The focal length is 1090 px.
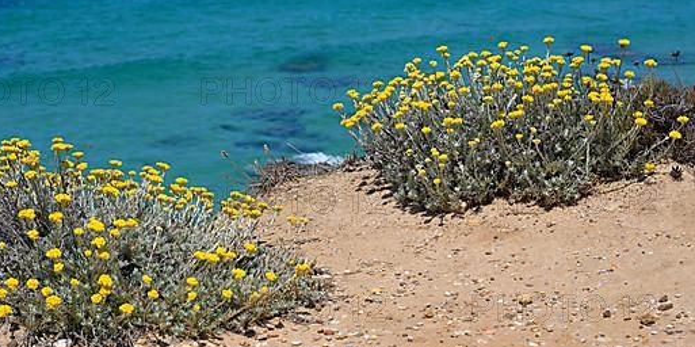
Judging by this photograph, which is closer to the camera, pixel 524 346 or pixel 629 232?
pixel 524 346

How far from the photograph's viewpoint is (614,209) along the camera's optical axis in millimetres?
7796

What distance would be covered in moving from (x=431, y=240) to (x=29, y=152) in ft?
9.34

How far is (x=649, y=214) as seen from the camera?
7.66 metres

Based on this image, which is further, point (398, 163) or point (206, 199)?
point (398, 163)

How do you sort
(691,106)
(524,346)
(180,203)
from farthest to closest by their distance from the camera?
1. (691,106)
2. (180,203)
3. (524,346)

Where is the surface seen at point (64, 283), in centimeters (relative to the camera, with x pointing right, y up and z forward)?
(-163, -63, 627)

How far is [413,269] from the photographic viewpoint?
7392mm

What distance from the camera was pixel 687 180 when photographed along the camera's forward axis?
8.07 metres

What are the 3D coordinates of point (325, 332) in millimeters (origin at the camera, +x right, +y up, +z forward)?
(-127, -929, 6393)

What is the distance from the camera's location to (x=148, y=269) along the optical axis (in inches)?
253

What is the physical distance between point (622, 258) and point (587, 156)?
3.72ft

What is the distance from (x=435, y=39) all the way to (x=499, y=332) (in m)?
11.8

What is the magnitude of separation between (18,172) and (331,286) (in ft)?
7.00

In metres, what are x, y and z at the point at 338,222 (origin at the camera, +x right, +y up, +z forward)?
(-0.07, -0.39, 8.56)

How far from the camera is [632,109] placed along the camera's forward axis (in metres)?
8.50

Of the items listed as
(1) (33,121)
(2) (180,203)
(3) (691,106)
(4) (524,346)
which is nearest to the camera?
(4) (524,346)

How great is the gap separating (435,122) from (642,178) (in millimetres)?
1637

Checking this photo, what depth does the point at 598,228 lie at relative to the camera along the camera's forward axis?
7.56 metres

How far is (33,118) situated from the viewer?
14515 millimetres

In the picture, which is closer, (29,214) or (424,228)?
(29,214)

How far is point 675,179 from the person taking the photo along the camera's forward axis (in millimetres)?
8063

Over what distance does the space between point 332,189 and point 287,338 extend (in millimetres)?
3155
